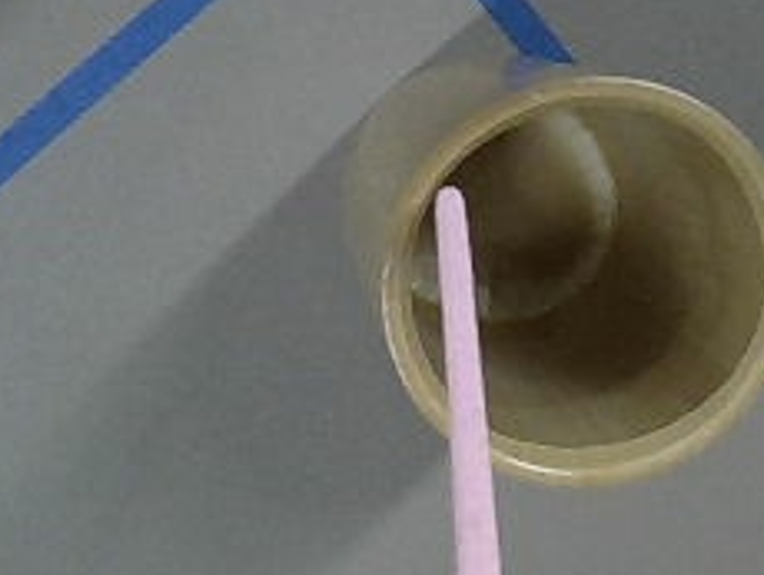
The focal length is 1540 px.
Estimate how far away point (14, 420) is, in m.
0.430
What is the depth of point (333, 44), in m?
0.414
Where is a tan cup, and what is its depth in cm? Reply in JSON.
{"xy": [632, 234], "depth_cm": 40.8}
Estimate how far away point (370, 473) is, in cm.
44.5
